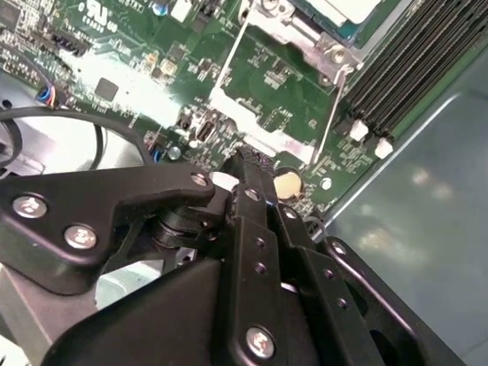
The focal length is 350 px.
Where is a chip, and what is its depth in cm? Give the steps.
Location: (6, 15)
Edges: (1, 25), (11, 4)
Apparent size = √((11 - 1)² + (25 - 4)²) = 23 px
Real size ≈ 1.2 cm
Depth = focal length × real size / apparent size = 350 × 1.2 / 23 = 18.3 cm
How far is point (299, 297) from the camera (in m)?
0.091
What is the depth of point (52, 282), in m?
0.065
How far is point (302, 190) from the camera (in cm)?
23.0
